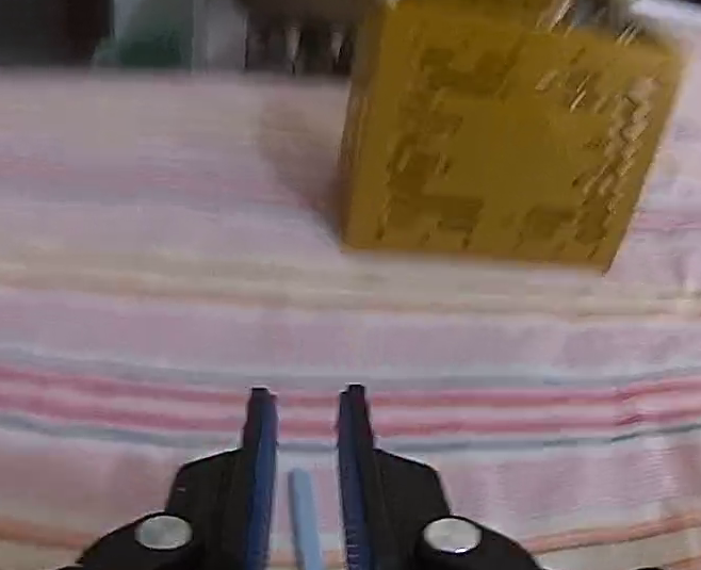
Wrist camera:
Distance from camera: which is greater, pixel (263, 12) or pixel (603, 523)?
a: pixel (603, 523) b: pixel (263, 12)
b
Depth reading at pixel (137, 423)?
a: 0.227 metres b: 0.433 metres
a
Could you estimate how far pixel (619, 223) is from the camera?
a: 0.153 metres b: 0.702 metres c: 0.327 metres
c
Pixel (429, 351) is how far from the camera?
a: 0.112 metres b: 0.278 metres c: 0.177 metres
b
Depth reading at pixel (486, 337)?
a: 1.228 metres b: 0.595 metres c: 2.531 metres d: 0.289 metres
d
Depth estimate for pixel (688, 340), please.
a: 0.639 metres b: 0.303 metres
b
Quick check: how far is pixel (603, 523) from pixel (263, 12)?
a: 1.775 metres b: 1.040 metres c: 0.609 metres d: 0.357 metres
b
